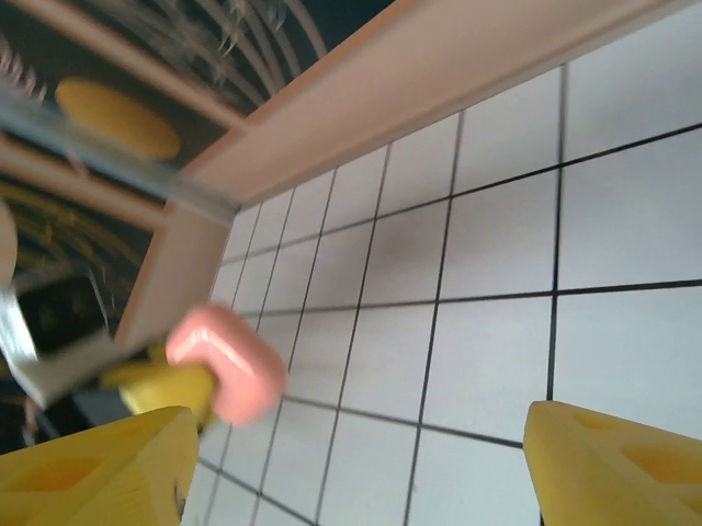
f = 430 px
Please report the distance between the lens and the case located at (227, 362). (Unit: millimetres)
197 mm.
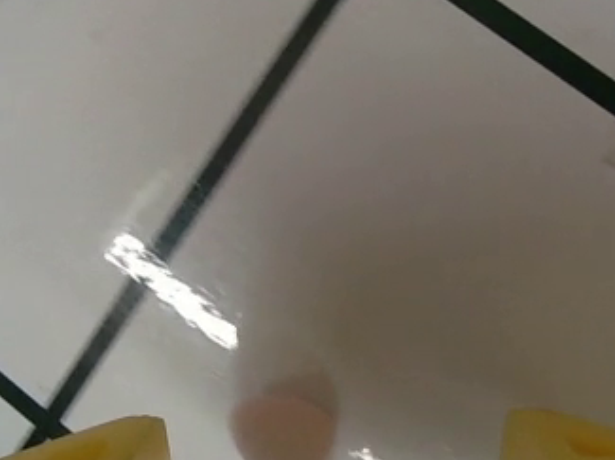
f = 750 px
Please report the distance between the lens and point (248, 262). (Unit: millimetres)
121 mm.
